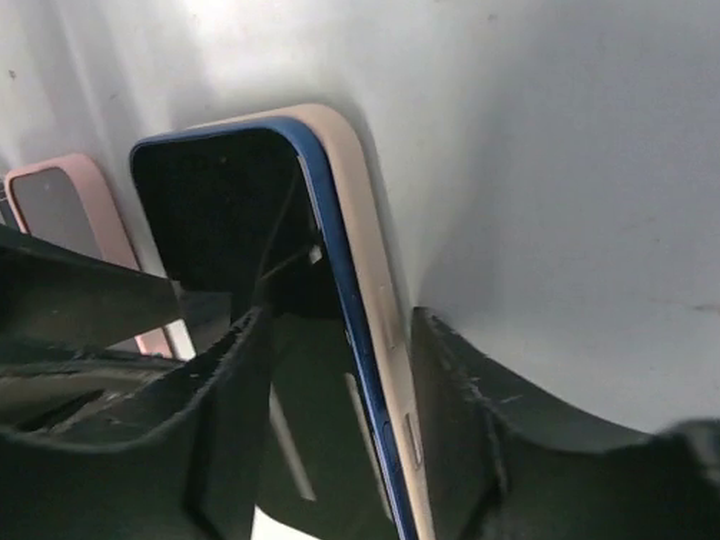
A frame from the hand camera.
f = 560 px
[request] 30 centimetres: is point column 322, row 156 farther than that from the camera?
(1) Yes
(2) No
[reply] 2
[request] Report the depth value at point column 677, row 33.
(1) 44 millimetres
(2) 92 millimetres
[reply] 2
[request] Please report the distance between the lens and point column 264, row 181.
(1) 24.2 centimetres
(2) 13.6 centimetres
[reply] 2
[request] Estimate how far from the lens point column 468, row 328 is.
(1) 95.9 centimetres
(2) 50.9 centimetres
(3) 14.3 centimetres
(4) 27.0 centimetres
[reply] 3
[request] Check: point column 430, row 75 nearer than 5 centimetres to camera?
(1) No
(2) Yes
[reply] 1
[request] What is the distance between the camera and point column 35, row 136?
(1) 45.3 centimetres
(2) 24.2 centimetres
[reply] 2
